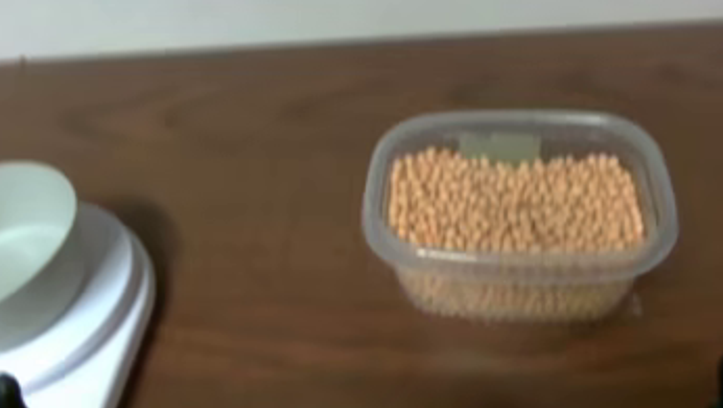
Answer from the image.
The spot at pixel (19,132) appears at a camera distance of 59 centimetres.
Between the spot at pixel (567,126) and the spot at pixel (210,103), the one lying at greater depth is the spot at pixel (210,103).
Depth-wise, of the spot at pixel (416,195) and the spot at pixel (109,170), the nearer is the spot at pixel (416,195).
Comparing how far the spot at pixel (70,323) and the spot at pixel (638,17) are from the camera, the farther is the spot at pixel (638,17).
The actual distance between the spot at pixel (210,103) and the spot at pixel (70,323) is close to 26 centimetres.
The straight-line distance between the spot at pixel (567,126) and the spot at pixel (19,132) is 46 centimetres.
